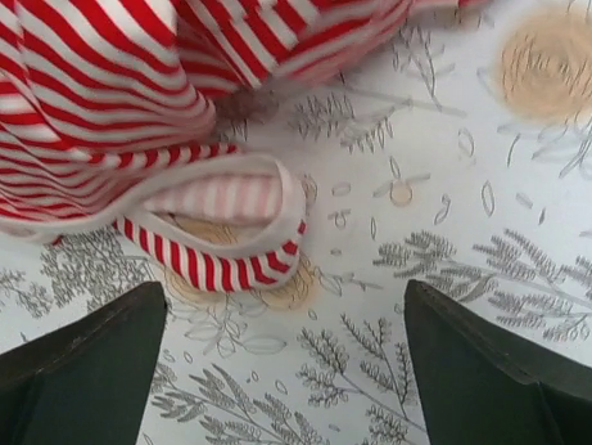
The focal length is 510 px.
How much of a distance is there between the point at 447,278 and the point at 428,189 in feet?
0.124

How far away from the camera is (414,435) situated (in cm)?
21.2

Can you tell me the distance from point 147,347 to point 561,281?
0.159 m

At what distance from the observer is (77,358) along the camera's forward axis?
8.9 cm

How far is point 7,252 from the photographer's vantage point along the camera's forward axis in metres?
0.270

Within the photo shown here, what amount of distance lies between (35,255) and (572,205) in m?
0.257

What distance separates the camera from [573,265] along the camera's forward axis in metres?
0.197

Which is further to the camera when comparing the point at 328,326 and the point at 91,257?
the point at 91,257

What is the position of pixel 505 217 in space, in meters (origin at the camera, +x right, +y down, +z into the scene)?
(0.084, -0.002, 0.204)

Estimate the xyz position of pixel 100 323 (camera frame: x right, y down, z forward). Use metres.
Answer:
(-0.042, 0.021, 0.106)

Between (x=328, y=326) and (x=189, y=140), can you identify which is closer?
(x=189, y=140)

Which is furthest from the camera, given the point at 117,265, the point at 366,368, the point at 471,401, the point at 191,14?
the point at 117,265

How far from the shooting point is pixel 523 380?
7.9 centimetres

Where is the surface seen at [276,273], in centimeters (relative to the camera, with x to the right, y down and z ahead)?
(-0.8, 2.1, 21.0)

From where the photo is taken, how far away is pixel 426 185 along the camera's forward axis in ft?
0.696

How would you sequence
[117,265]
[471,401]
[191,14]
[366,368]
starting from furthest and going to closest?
[117,265] → [366,368] → [191,14] → [471,401]

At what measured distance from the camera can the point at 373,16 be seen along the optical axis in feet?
0.506

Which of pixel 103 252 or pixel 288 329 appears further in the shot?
pixel 103 252

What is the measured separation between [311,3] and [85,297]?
19.5cm

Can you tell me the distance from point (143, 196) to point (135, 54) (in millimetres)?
108

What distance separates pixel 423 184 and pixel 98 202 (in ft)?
0.448

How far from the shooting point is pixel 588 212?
0.196 metres

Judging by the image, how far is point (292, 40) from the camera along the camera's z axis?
136 mm
